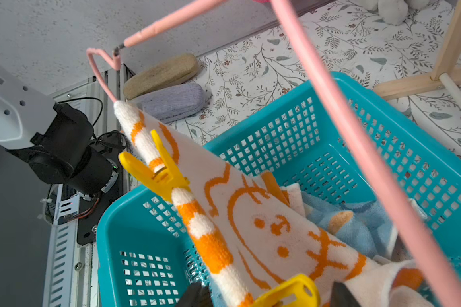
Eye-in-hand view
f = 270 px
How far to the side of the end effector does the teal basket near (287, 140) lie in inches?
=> right: 1.0 inches
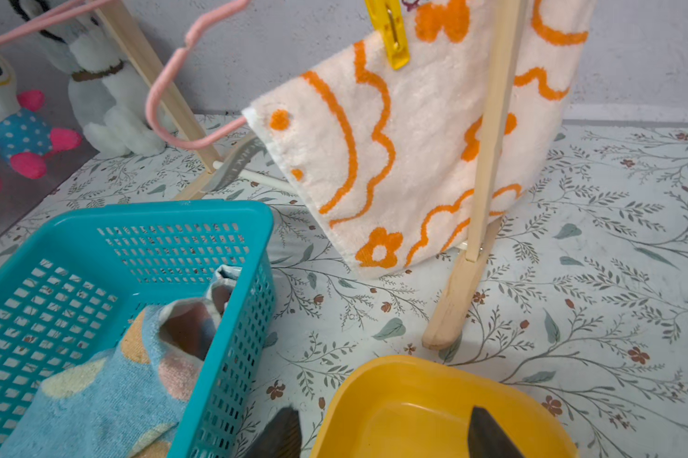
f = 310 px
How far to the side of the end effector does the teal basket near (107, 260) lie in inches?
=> left: 12.6 inches
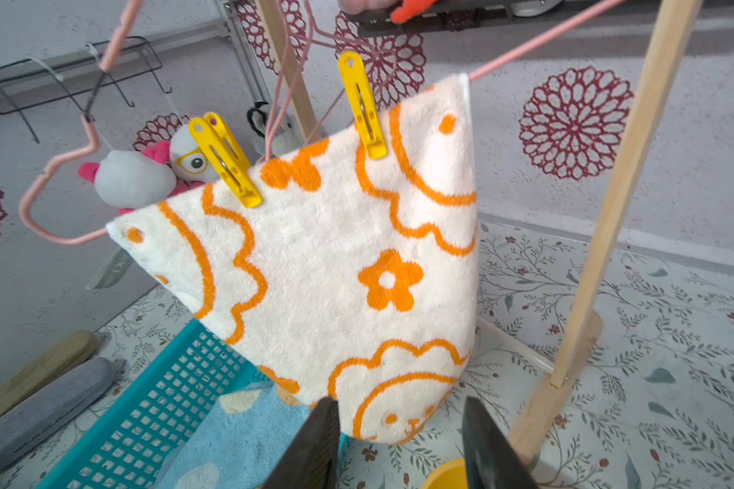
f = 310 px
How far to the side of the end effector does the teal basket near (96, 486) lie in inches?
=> left: 12.0 inches
